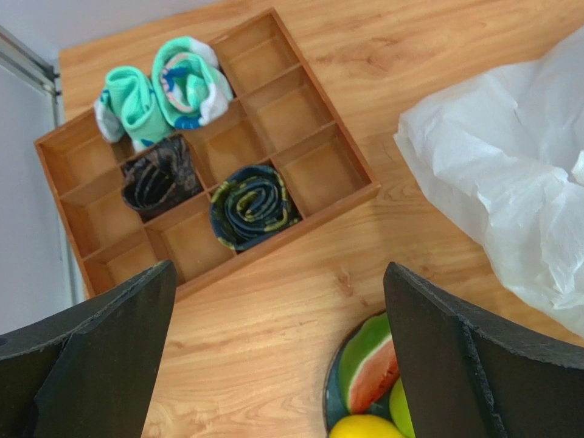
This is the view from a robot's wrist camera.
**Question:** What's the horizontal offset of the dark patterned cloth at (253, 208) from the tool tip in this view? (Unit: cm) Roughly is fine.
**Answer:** 3 centimeters to the left

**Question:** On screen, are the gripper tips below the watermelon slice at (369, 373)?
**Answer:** no

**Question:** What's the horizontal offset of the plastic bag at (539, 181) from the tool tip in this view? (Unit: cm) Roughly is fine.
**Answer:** 20 centimeters to the right

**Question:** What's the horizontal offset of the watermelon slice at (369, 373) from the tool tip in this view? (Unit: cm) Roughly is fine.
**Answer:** 9 centimeters to the right

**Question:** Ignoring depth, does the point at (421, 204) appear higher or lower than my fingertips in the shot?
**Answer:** higher

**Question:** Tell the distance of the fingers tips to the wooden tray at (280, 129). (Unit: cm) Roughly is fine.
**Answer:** approx. 37 centimeters

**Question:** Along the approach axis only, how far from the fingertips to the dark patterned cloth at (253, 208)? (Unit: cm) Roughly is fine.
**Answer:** approx. 21 centimeters

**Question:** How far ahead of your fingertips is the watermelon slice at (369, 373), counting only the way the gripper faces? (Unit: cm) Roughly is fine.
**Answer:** approx. 5 centimeters

